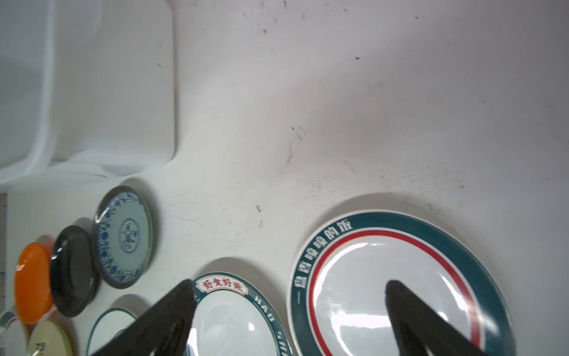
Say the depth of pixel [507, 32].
~17.6 cm
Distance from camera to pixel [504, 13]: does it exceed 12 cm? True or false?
true
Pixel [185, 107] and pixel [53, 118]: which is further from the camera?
pixel [185, 107]
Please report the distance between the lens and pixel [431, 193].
~18.8 cm
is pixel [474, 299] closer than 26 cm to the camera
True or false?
true
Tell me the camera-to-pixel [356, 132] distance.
~21.6 cm
